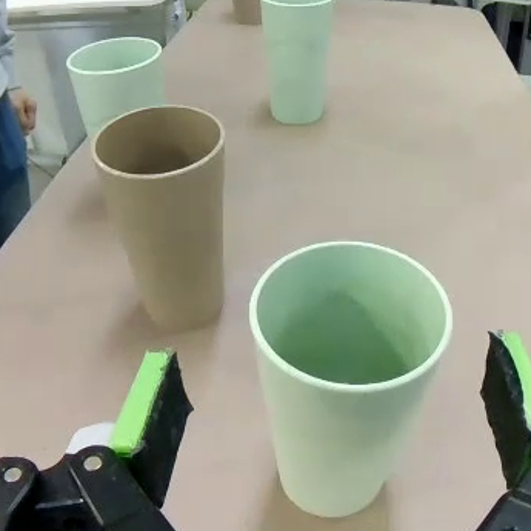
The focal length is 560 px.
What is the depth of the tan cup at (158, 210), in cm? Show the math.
Real size ~ 16.3 cm
Endpoints: (158, 108), (158, 325)
Size in the image = 325 - 108 = 217 px
Depth = focal length * real size / size in the image = 560 * 16.3 / 217 = 42.1 cm
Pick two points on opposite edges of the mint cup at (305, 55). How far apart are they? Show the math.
Real size ~ 7.0 cm
Endpoints: (268, 55), (327, 55)
Size in the image = 327 - 268 = 59 px
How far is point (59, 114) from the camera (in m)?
2.270
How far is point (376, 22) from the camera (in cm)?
104.3
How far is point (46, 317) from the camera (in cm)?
43.0
